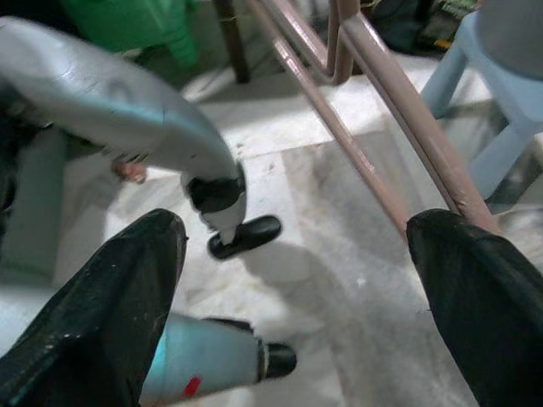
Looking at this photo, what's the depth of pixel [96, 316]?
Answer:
Approx. 0.059m
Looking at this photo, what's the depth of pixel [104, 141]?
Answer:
Approx. 0.325m
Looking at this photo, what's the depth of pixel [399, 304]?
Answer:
Approx. 0.747m
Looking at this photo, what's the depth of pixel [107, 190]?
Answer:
Approx. 0.979m
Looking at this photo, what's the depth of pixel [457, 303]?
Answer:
Approx. 0.078m
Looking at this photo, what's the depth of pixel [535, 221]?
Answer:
Approx. 0.784m
